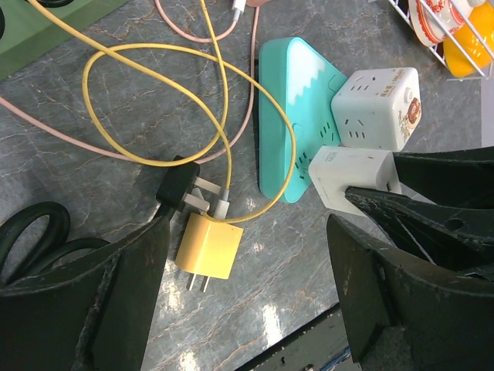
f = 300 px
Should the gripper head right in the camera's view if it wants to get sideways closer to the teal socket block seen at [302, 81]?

Yes.

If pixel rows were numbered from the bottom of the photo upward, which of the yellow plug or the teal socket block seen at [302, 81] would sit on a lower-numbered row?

The yellow plug.

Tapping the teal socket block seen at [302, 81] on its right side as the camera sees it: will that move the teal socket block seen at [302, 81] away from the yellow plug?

No.

